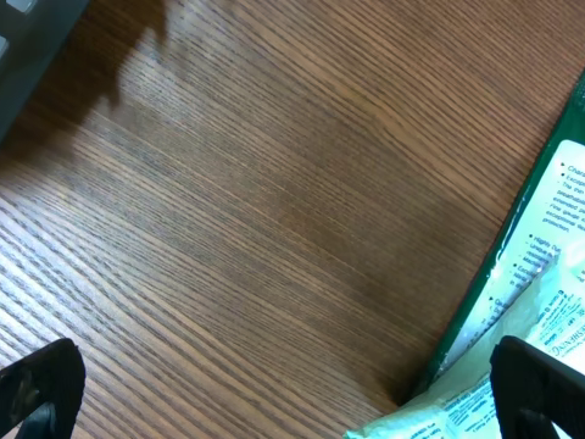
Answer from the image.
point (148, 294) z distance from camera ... 18.5 cm
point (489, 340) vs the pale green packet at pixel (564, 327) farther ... point (489, 340)
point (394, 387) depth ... 19.3 cm
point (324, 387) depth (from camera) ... 19.2 cm
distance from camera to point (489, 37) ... 17.9 cm
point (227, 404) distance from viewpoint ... 19.2 cm
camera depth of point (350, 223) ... 18.5 cm
